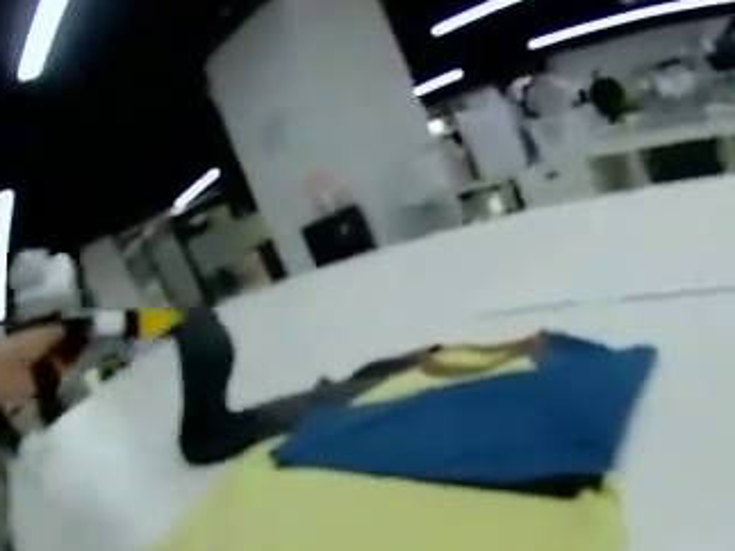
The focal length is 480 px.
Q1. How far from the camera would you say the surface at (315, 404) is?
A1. 49.7 centimetres.

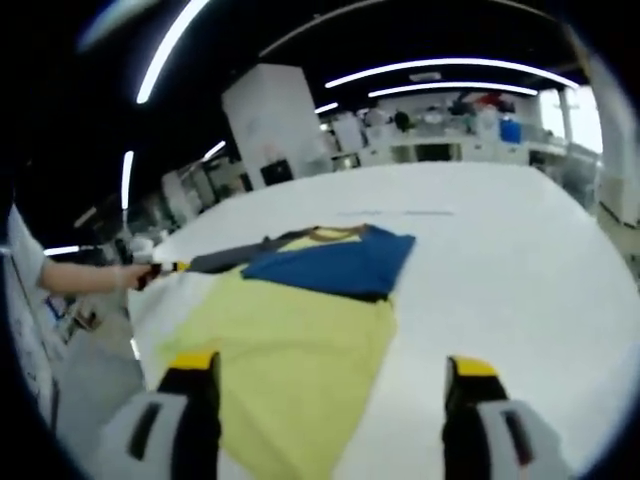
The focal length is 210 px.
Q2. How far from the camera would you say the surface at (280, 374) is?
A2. 19.9 centimetres.

